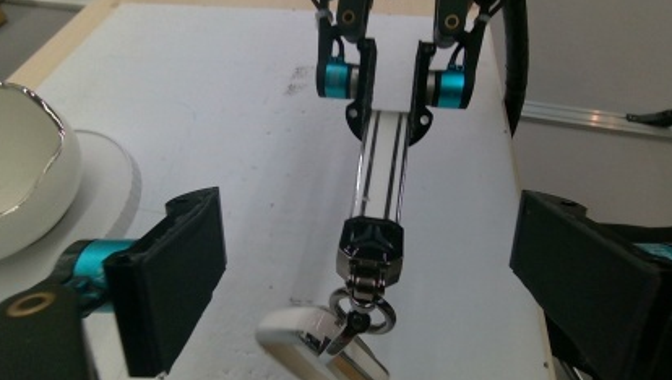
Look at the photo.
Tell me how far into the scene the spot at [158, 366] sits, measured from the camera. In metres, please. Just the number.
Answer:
0.069
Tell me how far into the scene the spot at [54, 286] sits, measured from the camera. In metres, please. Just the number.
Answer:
0.065
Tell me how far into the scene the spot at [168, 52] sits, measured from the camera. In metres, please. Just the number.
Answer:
0.420
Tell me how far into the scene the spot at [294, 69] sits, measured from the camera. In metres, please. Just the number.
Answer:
0.394
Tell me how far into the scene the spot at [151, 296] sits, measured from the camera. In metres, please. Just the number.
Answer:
0.067
